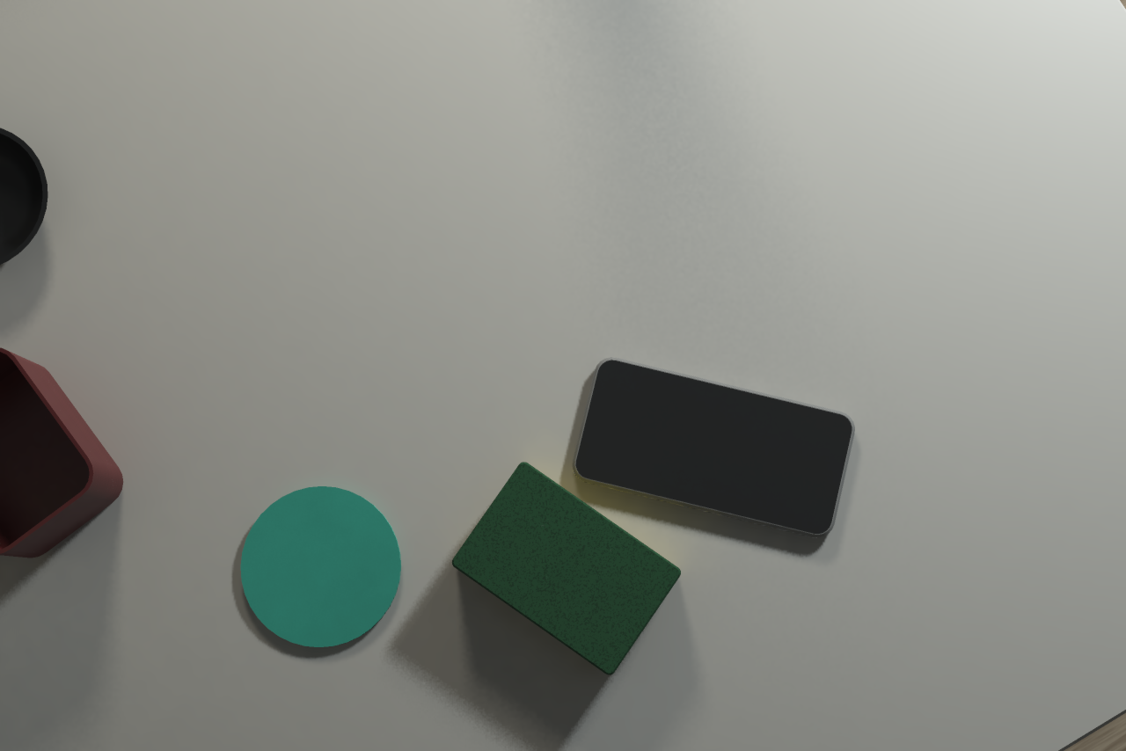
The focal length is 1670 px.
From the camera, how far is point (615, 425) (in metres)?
0.942

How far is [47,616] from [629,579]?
12.90 inches

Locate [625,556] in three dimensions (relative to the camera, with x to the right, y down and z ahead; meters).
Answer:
(0.034, 0.098, 0.909)

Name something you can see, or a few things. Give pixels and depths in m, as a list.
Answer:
- phone (713, 447): 0.939 m
- sponge (566, 568): 0.908 m

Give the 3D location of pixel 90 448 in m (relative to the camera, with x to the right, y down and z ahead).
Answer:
(-0.259, 0.040, 0.915)

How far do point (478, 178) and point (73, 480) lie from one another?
28.8cm

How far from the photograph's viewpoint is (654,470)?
0.938 m

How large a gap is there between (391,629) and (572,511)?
0.407 ft

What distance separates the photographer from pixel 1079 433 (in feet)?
3.104

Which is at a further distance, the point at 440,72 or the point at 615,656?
the point at 440,72

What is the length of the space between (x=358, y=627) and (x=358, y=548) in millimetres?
44

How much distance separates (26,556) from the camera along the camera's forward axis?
92.8 cm

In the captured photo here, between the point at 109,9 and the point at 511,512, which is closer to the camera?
the point at 511,512

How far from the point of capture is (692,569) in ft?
3.078

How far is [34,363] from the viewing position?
3.086ft

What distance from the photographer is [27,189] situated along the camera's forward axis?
3.176 ft

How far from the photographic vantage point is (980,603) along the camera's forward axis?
933 mm

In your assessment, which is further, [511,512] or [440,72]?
[440,72]
